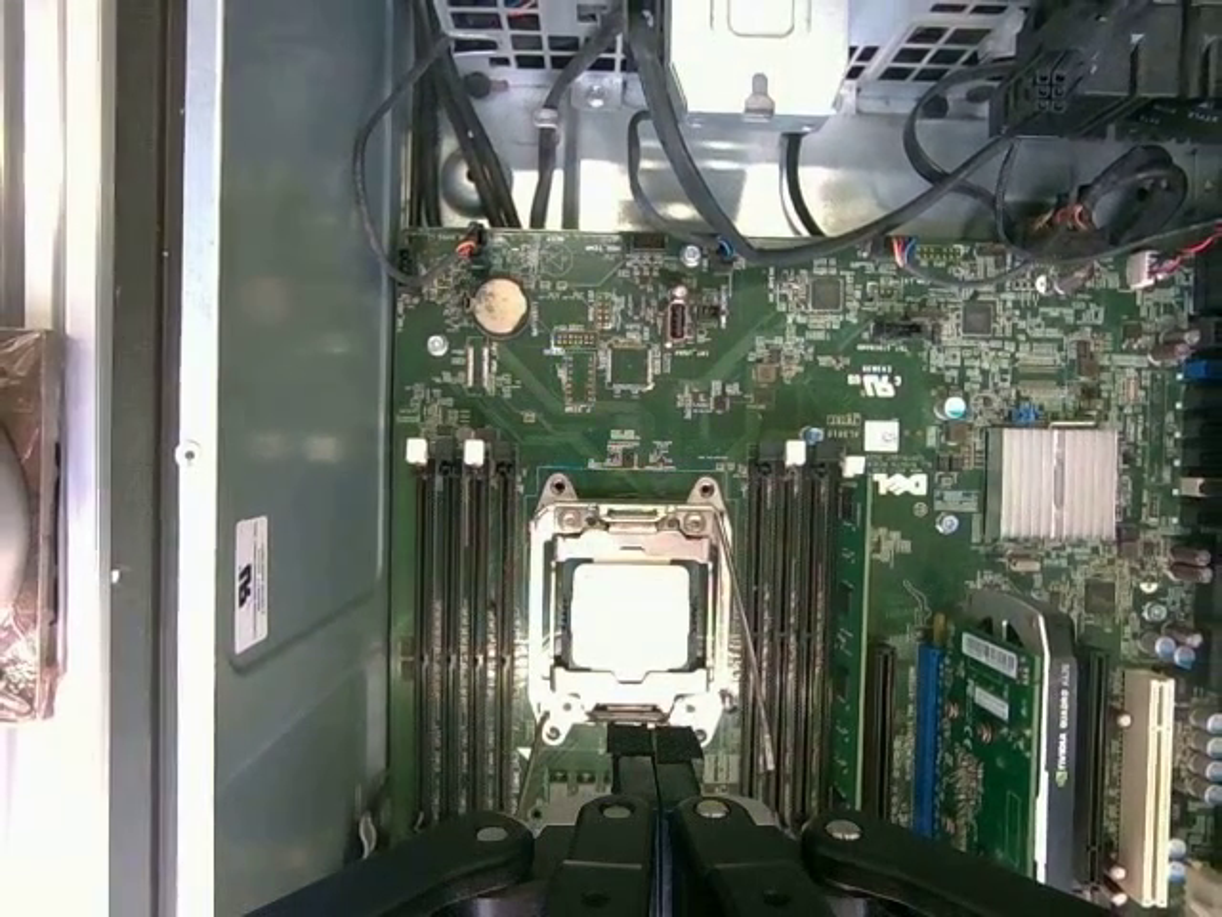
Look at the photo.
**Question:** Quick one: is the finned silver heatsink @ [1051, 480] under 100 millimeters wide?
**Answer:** Yep.

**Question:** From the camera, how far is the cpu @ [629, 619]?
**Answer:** The image puts the cpu @ [629, 619] at a depth of 283 millimeters.

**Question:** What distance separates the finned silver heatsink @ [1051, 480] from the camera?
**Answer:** Along the camera's viewing axis, the finned silver heatsink @ [1051, 480] is 282 millimeters out.

